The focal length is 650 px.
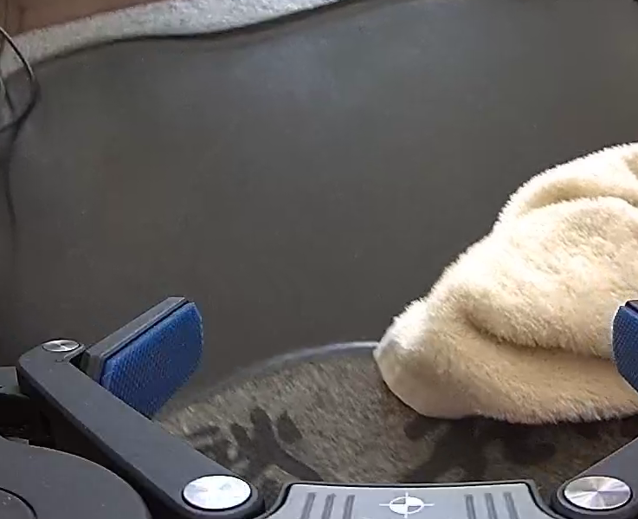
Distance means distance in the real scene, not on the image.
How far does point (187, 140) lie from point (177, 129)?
0.041 ft

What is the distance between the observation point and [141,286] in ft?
1.055

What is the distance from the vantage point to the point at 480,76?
0.375m

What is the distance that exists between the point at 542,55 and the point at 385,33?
10.5cm

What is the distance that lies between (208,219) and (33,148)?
0.142 m

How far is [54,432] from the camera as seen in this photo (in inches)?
3.52

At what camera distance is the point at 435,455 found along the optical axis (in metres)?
0.253

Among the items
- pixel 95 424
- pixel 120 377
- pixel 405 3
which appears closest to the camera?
pixel 95 424

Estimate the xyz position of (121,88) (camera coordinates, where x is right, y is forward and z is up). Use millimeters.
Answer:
(-133, 405, 108)

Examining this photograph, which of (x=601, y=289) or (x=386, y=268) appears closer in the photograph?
(x=601, y=289)

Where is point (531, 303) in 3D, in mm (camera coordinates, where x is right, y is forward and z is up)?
(79, 235, -18)

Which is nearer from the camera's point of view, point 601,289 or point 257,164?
point 601,289

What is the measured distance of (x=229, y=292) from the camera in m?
0.314

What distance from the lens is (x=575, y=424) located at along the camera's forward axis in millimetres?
250

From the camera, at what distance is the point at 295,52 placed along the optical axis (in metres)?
0.404

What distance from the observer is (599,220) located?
257mm

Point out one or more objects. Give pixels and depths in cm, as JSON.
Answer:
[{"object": "stone tray", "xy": [323, 120], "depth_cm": 36.9}]

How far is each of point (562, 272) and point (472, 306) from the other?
0.042 m
